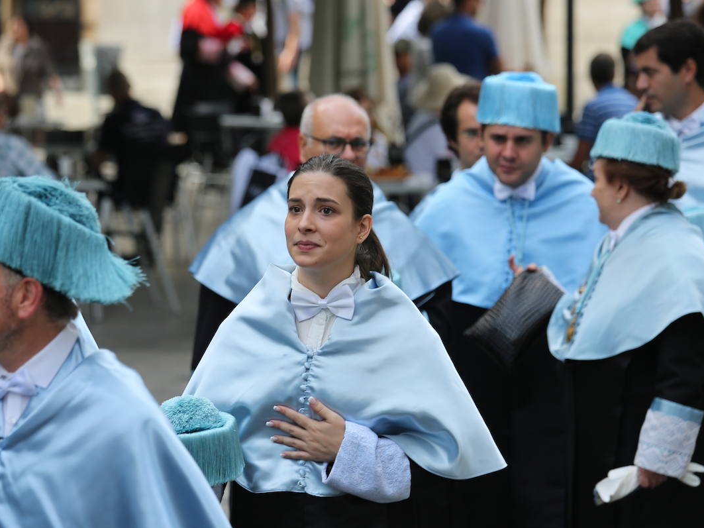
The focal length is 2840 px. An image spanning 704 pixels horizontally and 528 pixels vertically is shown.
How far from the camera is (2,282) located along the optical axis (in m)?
5.77

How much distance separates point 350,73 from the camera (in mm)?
22366

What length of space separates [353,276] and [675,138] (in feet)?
7.19

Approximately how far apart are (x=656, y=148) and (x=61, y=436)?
4021 millimetres

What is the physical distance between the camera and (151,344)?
1968cm

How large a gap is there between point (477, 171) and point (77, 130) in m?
13.1

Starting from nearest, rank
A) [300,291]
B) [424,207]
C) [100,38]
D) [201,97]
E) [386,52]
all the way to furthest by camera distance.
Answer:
[300,291] < [424,207] < [386,52] < [201,97] < [100,38]

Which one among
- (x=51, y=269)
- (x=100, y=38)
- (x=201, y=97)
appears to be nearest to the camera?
(x=51, y=269)

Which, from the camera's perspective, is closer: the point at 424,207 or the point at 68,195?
the point at 68,195

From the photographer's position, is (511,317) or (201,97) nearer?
(511,317)

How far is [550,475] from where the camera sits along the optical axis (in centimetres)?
1073

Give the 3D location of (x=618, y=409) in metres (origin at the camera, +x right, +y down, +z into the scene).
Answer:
(0.90, 0.49, 9.56)

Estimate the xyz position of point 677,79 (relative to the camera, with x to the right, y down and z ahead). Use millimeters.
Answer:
(1339, -761, 11685)

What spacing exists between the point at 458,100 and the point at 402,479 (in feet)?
18.3

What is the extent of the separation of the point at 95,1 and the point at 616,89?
72.3 ft

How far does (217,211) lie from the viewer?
1184 inches

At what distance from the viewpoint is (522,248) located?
11.0 m

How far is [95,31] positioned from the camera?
39.9m

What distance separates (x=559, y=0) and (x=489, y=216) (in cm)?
2749

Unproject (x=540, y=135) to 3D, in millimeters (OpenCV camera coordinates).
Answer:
(737, -502, 11082)

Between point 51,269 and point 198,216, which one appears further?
point 198,216

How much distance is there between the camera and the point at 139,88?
3879 cm

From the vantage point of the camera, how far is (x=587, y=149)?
59.2ft
